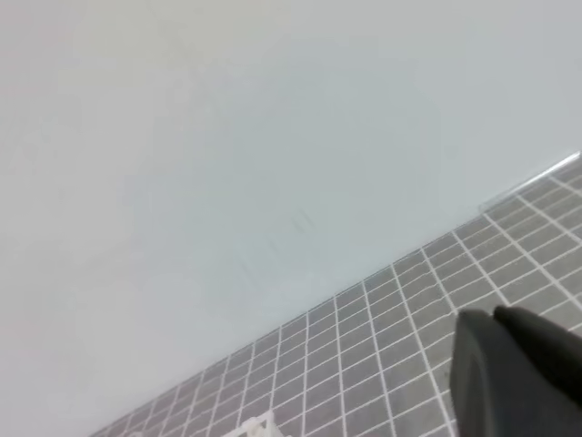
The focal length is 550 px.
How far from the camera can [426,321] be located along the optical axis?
0.605 metres

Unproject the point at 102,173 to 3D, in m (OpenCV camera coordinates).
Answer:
(-0.246, -0.084, 0.765)

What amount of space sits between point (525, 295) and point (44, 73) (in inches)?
24.74

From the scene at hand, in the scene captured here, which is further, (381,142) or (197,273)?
(197,273)

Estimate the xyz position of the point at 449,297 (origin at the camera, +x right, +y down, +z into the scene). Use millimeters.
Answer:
(190, 71, 627)

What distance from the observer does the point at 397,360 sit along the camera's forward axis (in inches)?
22.51

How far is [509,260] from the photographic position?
0.622 m

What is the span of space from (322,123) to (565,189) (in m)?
0.318

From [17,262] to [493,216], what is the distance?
0.679 metres

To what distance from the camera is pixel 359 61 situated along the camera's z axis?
0.702 m

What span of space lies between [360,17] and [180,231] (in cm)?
37.2

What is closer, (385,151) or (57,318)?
(385,151)

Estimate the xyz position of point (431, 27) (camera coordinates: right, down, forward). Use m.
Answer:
(0.185, -0.254, 0.686)

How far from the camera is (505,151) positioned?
73.9 cm

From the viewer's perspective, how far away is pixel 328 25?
687mm

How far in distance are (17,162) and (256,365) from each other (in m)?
0.429

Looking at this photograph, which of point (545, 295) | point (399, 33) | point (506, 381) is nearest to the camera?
point (506, 381)

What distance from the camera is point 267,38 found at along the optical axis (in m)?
0.694

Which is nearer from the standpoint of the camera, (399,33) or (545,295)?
(545,295)

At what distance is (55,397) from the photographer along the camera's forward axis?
900mm

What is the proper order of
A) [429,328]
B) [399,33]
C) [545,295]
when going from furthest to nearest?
[399,33] → [429,328] → [545,295]

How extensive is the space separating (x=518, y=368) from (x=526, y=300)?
493 millimetres

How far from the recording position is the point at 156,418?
31.52 inches
